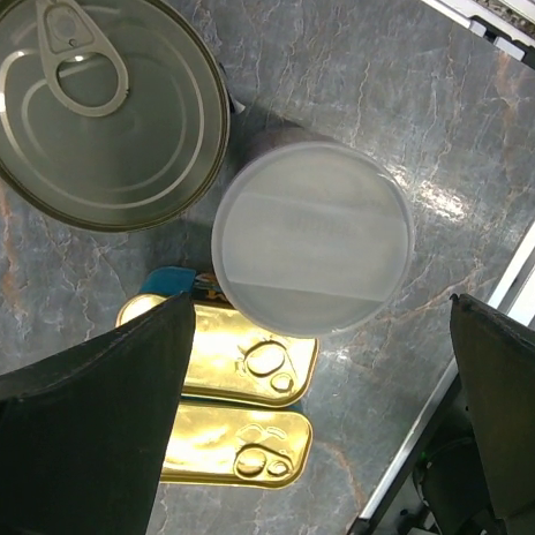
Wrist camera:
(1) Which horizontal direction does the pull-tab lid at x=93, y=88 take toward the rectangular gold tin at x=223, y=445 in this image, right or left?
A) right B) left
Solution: A
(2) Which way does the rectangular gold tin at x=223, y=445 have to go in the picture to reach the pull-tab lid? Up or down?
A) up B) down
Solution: A
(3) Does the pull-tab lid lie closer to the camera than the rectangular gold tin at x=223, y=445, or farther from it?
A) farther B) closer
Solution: B
